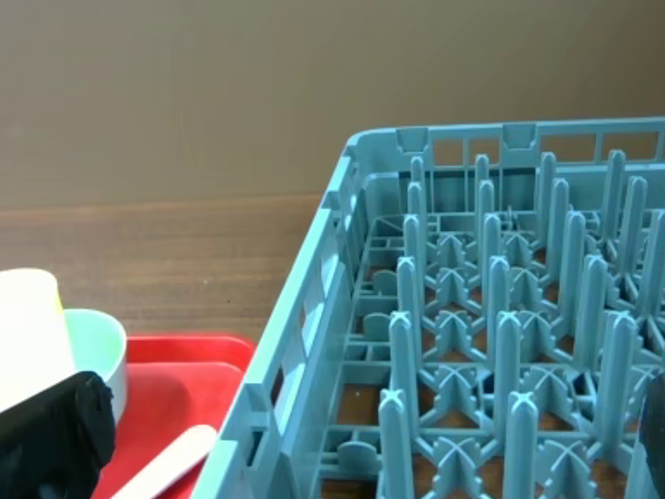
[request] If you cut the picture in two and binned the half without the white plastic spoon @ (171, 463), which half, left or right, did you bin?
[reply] right
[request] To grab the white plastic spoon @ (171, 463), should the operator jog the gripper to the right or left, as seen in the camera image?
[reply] left
